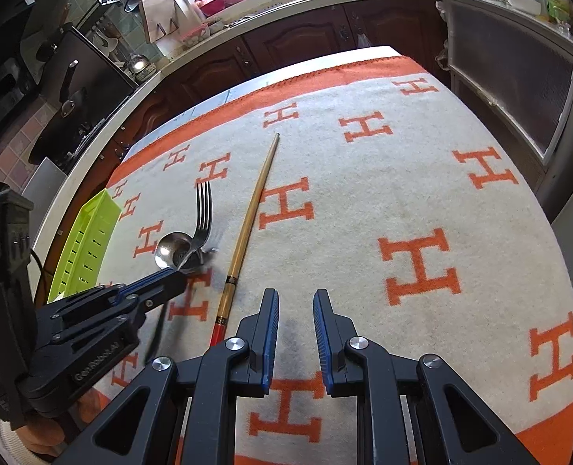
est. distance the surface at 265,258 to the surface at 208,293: 55 mm
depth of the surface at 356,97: 245 mm
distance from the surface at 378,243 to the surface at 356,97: 194 mm
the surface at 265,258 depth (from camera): 175 mm
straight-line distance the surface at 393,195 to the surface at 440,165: 51 mm
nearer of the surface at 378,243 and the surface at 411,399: The surface at 411,399
